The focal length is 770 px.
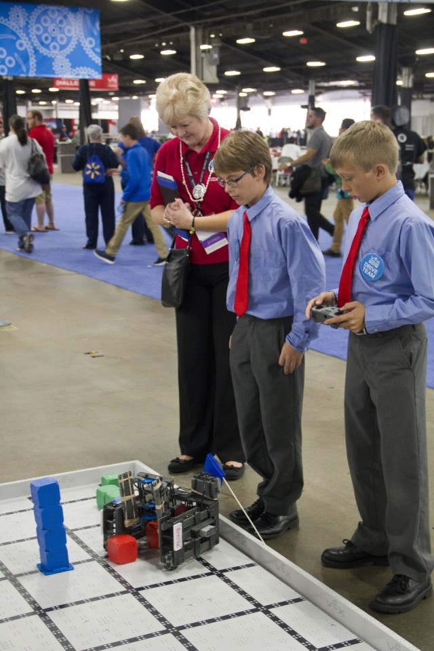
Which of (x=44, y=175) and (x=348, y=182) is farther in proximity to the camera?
(x=44, y=175)

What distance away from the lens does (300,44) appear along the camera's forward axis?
2384 cm

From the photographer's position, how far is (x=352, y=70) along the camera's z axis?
2834 centimetres

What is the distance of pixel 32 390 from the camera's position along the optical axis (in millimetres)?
4402

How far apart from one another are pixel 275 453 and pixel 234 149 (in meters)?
1.04

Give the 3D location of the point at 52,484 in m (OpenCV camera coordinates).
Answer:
(-0.51, 0.49, 2.39)

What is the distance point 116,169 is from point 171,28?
11180 mm

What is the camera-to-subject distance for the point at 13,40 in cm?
1052

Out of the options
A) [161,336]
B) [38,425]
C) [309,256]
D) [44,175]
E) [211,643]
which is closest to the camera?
[211,643]

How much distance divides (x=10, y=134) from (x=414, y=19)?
43.4 feet

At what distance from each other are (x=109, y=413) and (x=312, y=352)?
1717 mm

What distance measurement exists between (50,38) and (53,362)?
7.46 m

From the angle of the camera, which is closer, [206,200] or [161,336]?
[206,200]

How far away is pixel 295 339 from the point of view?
8.19ft

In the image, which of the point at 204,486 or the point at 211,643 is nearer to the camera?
the point at 211,643

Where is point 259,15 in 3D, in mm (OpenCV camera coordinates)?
(1013, -7418, 18453)

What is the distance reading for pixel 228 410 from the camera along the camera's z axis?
326cm

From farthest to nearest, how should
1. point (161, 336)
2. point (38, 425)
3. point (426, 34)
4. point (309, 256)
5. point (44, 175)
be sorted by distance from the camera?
point (426, 34) > point (44, 175) > point (161, 336) > point (38, 425) > point (309, 256)

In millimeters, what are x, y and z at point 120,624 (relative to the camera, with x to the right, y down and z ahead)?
(-268, 829, 2137)

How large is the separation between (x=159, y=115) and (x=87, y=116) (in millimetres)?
19852

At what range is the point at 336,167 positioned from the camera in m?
2.18

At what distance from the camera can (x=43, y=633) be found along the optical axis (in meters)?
2.09

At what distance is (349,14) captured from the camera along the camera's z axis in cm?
1736
